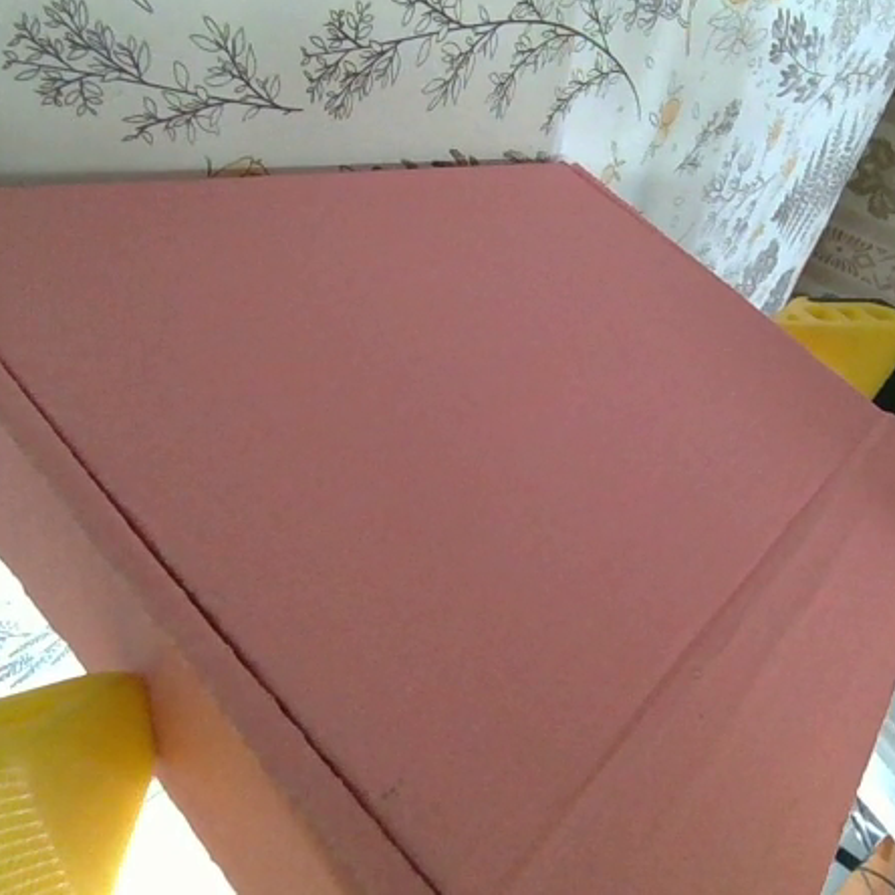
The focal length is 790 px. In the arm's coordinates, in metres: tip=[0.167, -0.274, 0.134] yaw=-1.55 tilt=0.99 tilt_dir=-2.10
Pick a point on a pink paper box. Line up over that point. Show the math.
Pink paper box: at (510, 573)
Going straight down, the gripper lands at: (544, 699)
Error right in the picture ≈ 0.013 m (measured in the arm's xy plane; from this camera angle, the point appears left of the landing spot)
Error up in the picture ≈ -0.005 m (measured in the arm's xy plane; from this camera angle, the point appears above the landing spot)
Picture right, in the arm's axes = (cos(yaw), sin(yaw)) = (cos(-1.55), sin(-1.55)) = (0.021, -1.000)
Picture up, in the arm's axes = (-sin(yaw), cos(yaw)) = (1.000, 0.021)
Move = error right × picture right + error up × picture up = 0.013 × (0.021, -1.000) + (-0.005) × (1.000, 0.021) = (-0.005, -0.013) m
New position = tip + move = (0.167, -0.274) + (-0.005, -0.013) = (0.162, -0.287) m
Length of the move = √((-0.005)² + (-0.013)²) = 0.014 m
Lined up before moving (within 0.02 m)? 0.014 < 0.02, so yes
